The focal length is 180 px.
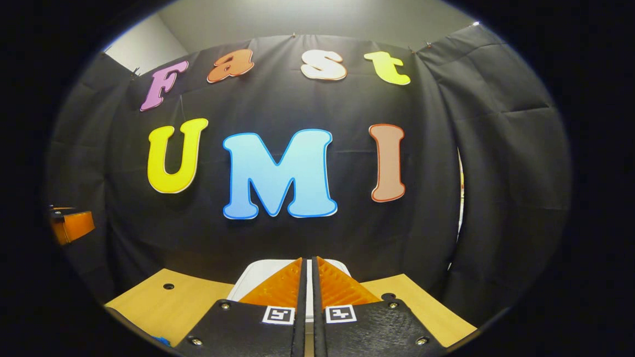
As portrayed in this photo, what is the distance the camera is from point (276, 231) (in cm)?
50.3

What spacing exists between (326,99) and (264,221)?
505 millimetres

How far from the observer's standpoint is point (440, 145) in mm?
570

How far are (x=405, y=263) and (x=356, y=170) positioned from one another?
1.685 feet

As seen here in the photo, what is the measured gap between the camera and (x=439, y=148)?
0.572 metres

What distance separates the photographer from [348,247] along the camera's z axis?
0.550m

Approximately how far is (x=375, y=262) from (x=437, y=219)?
31.7cm

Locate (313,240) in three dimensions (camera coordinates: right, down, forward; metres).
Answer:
(-0.010, 0.218, 0.517)

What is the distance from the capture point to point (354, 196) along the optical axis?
542 millimetres

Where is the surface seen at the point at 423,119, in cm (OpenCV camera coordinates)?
(44.4, -28.1, 59.7)

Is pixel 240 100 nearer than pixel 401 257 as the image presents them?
Yes

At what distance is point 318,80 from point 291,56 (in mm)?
202

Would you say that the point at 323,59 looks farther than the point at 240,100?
Yes

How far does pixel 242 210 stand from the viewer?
1.566 feet

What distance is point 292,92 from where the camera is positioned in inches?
21.51

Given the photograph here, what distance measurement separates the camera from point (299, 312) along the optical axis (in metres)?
0.063

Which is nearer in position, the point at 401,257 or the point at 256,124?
the point at 256,124

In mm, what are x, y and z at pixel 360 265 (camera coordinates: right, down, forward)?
(166, 366, 567)

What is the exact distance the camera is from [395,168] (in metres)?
0.564

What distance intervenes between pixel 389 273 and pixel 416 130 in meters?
0.674

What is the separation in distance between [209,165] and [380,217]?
0.604 meters
